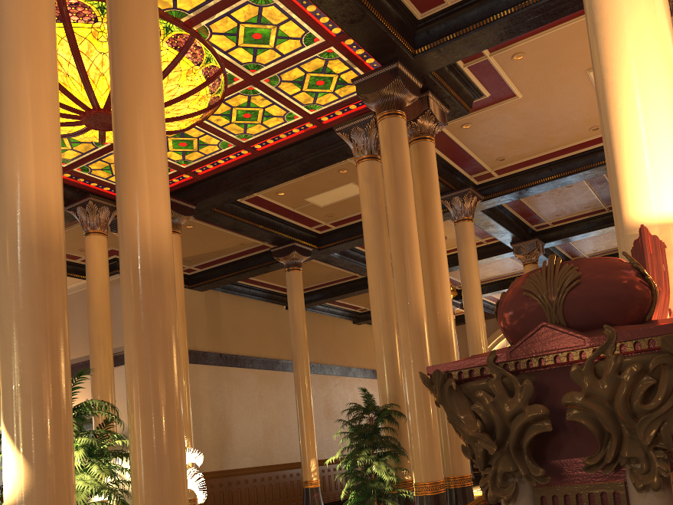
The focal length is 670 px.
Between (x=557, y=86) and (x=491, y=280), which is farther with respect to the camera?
(x=491, y=280)

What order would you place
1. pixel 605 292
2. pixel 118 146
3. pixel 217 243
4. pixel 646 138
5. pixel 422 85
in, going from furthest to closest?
pixel 217 243, pixel 422 85, pixel 118 146, pixel 646 138, pixel 605 292

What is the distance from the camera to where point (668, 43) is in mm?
2980

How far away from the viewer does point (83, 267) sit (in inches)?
609

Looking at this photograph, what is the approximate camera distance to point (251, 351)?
724 inches

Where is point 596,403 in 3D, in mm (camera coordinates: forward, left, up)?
(996, -410, -232)

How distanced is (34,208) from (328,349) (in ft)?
59.2

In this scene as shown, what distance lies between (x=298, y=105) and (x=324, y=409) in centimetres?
1275

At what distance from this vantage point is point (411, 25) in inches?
325

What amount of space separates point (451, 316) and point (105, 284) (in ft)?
19.3

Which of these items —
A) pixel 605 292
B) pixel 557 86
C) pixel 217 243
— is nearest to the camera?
pixel 605 292

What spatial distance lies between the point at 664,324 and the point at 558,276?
234mm

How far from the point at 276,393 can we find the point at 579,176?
1040 centimetres

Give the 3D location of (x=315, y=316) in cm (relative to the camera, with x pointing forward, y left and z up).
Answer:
(2139, 68, -203)

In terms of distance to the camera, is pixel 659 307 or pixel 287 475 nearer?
pixel 659 307

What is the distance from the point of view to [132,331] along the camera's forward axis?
440cm

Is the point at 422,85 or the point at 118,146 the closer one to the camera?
the point at 118,146

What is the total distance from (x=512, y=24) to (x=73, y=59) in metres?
4.78

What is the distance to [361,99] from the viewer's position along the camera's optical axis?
344 inches

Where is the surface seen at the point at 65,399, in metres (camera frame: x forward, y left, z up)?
(3.70, 1.48, -0.81)

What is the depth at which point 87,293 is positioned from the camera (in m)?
11.1

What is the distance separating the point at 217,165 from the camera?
37.2 ft

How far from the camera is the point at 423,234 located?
8.83 metres
